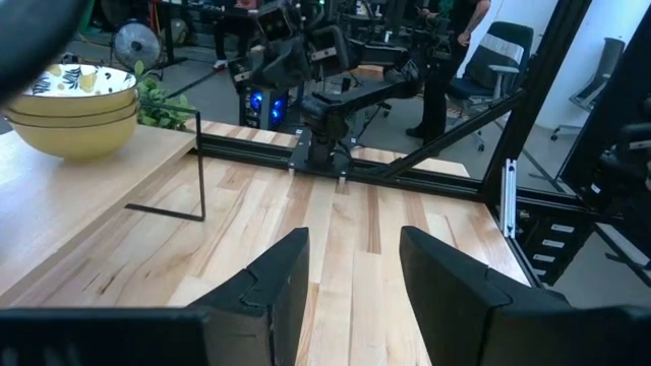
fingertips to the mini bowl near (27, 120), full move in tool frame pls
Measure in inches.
left 11.0, then up 0.4, then forward 7.7
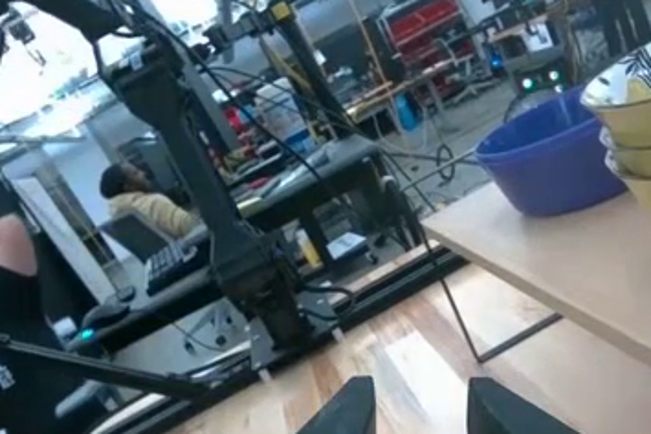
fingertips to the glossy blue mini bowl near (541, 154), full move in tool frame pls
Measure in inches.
right 3.7, then up 0.4, then forward 10.2
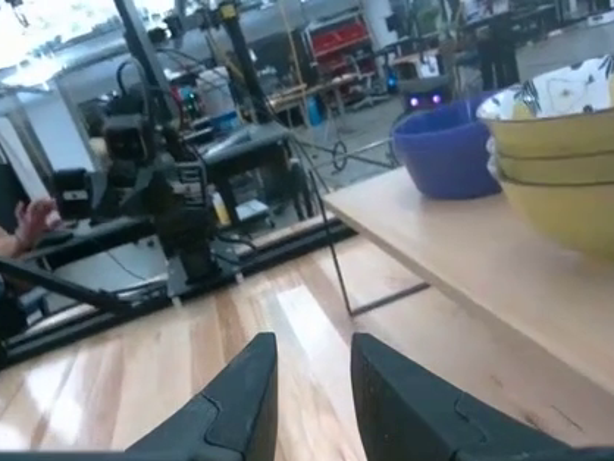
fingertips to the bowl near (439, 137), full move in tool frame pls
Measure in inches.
right 4.6, then up 0.9, then forward 10.4
